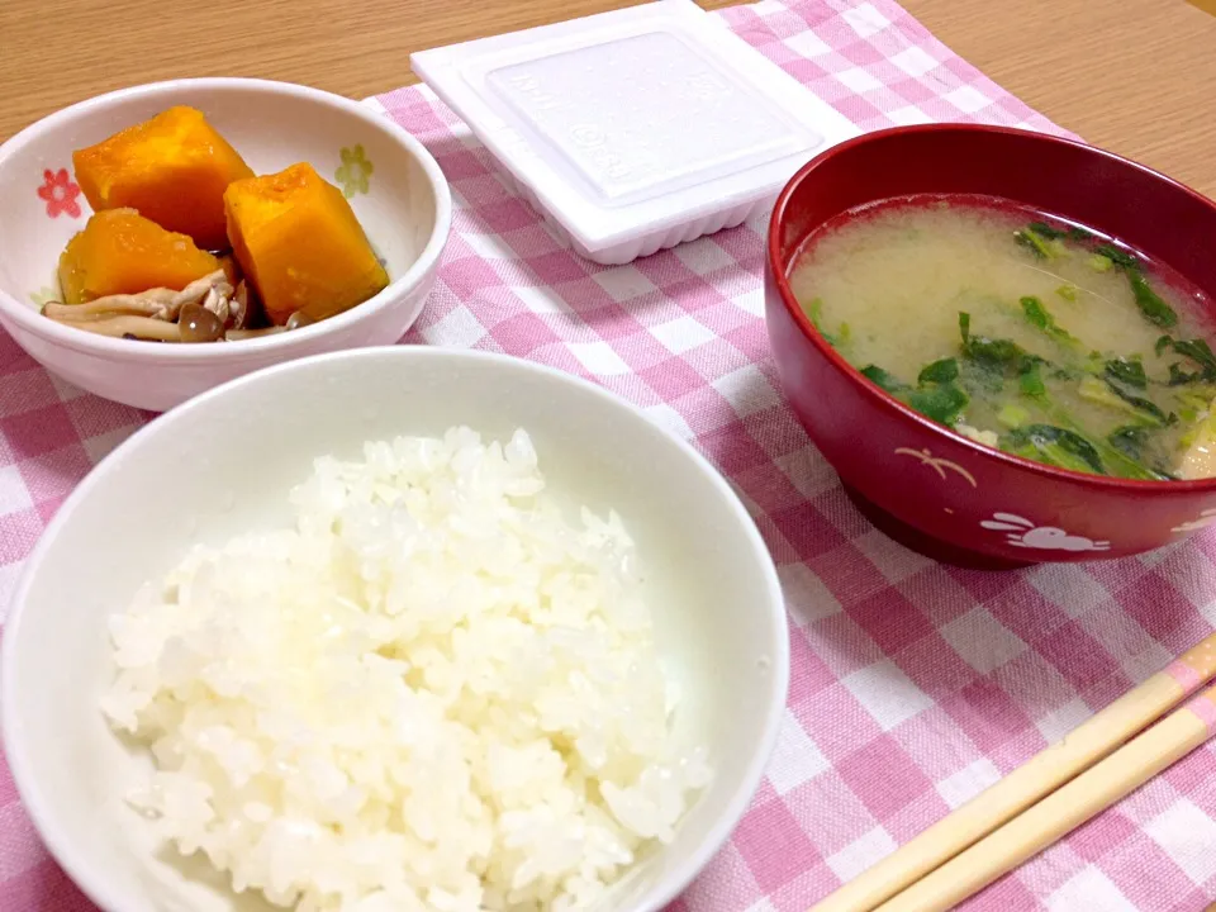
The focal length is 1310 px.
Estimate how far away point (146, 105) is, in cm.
35.2
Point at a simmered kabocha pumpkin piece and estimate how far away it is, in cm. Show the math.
Pixel: (165, 174)
Edges: (72, 156), (251, 176)
Size in pixels = sqrt((251 - 72)^2 + (176 - 156)^2) = 180 px
True size: about 4.5 cm
Distance from the camera = focal length * true size / size in pixels = 1310 * 4.5 / 180 = 32.8 cm
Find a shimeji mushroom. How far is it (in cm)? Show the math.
Pixel: (156, 313)
Edges: (47, 316), (227, 308)
Size in pixels = sqrt((227 - 47)^2 + (316 - 308)^2) = 180 px
True size: about 4.3 cm
Distance from the camera = focal length * true size / size in pixels = 1310 * 4.3 / 180 = 31.3 cm
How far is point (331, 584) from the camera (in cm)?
27.6
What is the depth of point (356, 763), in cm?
24.7
